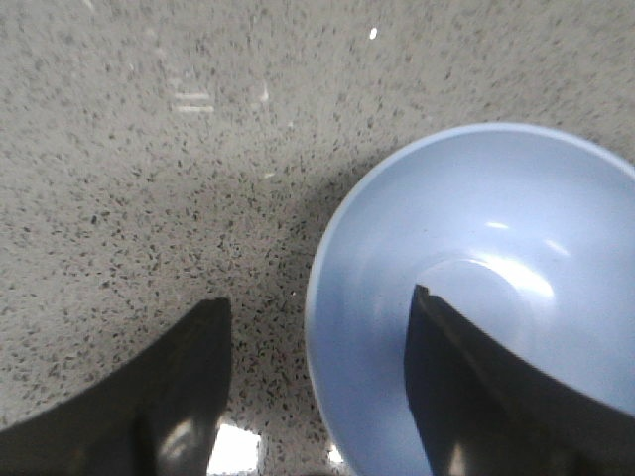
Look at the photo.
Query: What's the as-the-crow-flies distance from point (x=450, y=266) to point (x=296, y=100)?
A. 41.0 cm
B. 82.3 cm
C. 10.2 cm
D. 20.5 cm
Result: C
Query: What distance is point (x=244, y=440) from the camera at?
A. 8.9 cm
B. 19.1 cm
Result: B
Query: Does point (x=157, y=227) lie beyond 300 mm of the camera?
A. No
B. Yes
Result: A
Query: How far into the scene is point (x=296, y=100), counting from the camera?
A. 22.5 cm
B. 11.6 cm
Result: A
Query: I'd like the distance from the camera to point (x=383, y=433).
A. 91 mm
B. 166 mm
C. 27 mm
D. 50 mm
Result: B
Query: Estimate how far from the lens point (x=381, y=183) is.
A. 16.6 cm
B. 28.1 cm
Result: A
